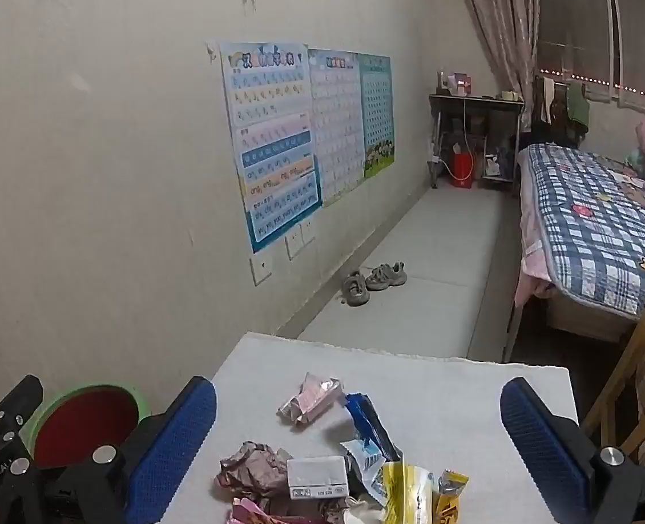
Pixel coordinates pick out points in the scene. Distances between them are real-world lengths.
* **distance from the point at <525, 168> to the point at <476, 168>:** 94 centimeters
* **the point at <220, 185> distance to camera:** 85 centimeters
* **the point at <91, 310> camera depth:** 58 centimeters
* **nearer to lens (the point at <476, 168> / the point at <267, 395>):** the point at <267, 395>
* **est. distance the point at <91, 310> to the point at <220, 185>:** 44 centimeters
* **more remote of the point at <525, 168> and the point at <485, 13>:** the point at <485, 13>
